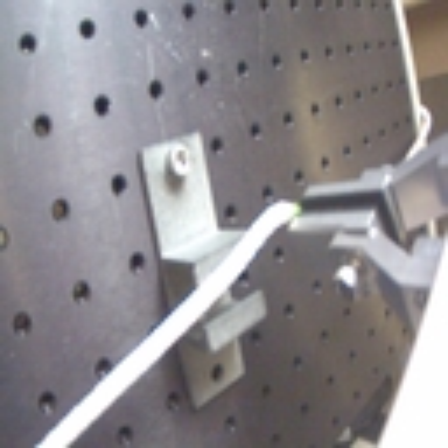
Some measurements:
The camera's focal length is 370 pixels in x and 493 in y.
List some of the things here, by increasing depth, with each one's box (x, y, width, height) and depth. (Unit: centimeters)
1. metal screw: [168, 144, 21, 34]; 15.2 cm
2. metal bracket: [140, 133, 126, 277]; 15.8 cm

